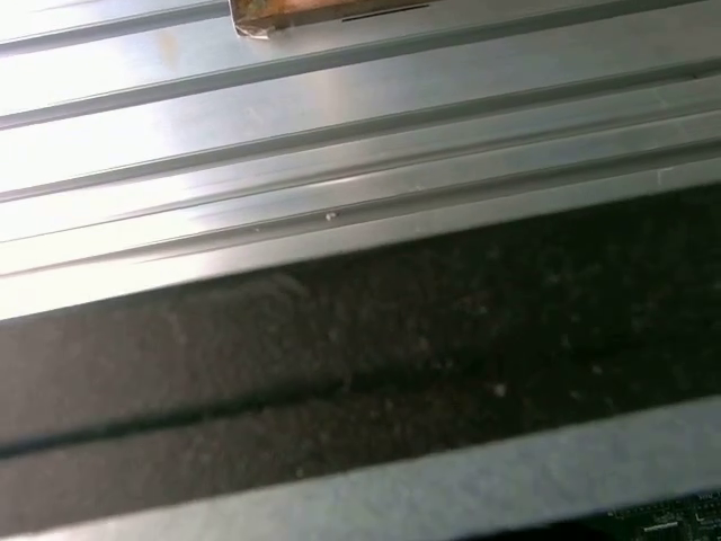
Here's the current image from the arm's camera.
For the log: distance between point [264, 240] and point [402, 131] (cm)? Roughly is fine. Return JSON. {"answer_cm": 8}
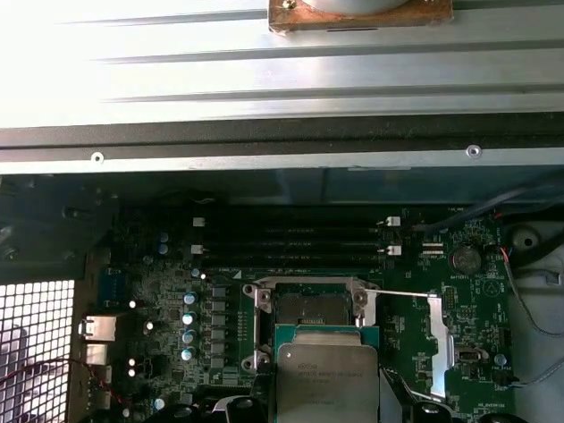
For the log: distance between point [214, 336] and point [180, 207] (cm)? Roughly is fine. Return JSON. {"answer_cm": 10}
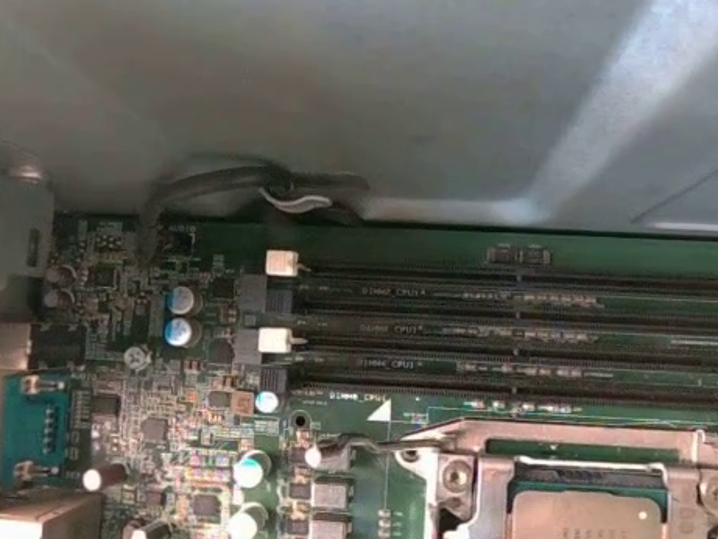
For the log: distance between point [569, 83] and point [670, 465] (cm)? Roughly is fine. Return JSON. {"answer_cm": 12}
